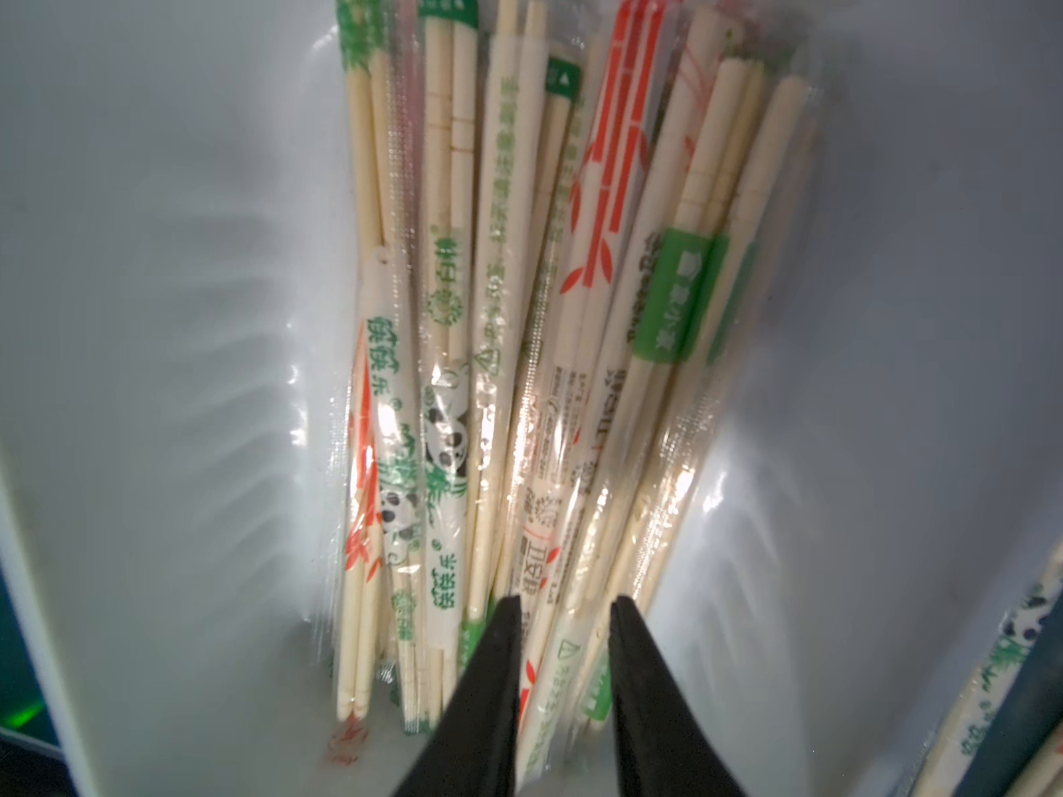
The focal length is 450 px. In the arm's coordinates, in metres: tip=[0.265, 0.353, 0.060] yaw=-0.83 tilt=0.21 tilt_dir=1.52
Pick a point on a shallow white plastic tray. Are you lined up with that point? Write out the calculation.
Shallow white plastic tray: at (136, 250)
Where the gripper would land: (576, 520)
Gap right in the picture ≈ -0.092 m
Gap up in the picture ≈ 0.073 m
Picture right, in the arm's axes = (cos(yaw), sin(yaw)) = (cos(-0.83), sin(-0.83)) = (0.675, -0.738)
Picture up, in the arm's axes = (-sin(yaw), cos(yaw)) = (0.738, 0.675)
Move = gap right × picture right + gap up × picture up = -0.092 × (0.675, -0.738) + 0.073 × (0.738, 0.675) = (-0.008, 0.117) m
New position = tip + move = (0.265, 0.353) + (-0.008, 0.117) = (0.257, 0.470) m
Length of the move = √((-0.008)² + 0.117²) = 0.117 m
Lined up (within 0.02 m)? 0.117 ≥ 0.02, so no
